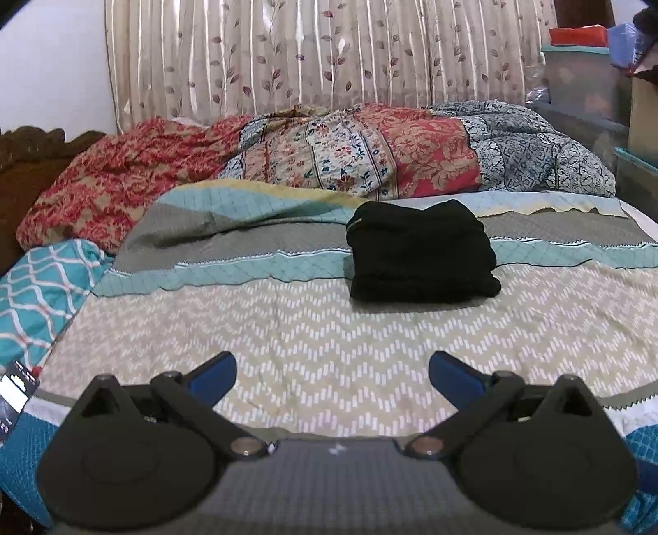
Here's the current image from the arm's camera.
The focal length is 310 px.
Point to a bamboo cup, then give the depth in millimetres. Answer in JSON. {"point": null, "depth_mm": null}
So how far away from us is the curtain at (309, 54) in this picture in millimetres? Answer in JSON. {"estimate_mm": 1010}
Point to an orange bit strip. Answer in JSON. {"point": null}
